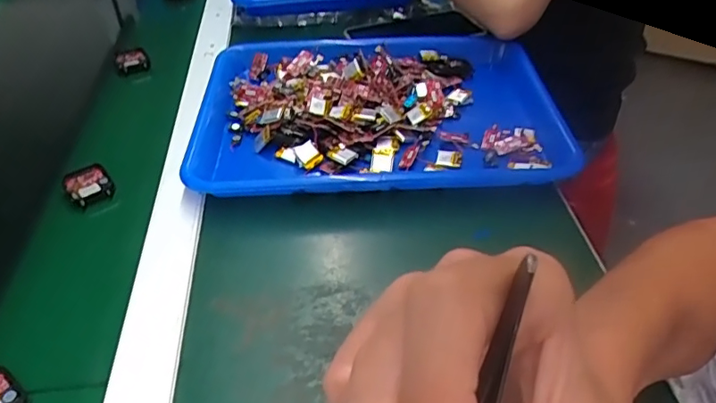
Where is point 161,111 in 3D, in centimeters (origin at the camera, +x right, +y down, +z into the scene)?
(-21.0, -9.7, 58.9)

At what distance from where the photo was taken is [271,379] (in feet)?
1.124

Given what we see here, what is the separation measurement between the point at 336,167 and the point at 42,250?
255 millimetres

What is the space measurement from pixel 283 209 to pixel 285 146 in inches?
2.83

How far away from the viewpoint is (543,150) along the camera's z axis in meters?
0.487

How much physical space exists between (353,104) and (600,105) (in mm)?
507

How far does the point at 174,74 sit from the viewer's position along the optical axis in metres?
0.663

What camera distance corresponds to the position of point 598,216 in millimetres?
1008

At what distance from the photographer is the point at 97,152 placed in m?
0.537

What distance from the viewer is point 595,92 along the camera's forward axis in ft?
2.642

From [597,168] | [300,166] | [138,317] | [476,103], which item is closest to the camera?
[138,317]

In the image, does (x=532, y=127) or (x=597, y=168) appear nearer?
(x=532, y=127)

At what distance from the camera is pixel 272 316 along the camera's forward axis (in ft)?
1.228

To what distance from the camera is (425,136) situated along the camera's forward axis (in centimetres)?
50.0

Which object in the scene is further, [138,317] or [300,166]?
[300,166]

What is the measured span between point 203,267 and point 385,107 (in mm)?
226

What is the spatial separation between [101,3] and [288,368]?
4.687 ft

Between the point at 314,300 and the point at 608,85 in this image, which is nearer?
the point at 314,300

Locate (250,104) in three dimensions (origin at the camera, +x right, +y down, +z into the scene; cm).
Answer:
(-10.7, -9.6, 55.1)

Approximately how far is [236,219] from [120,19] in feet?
4.429

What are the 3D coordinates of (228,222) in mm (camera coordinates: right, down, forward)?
(-105, 17, 446)

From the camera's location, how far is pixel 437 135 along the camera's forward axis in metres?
0.508

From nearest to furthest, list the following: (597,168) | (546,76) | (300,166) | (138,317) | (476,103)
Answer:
1. (138,317)
2. (300,166)
3. (476,103)
4. (546,76)
5. (597,168)
